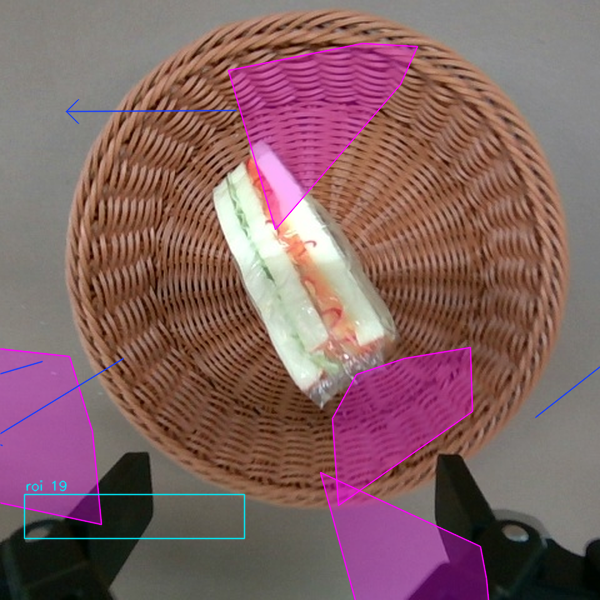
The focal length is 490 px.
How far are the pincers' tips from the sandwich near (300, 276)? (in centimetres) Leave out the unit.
10
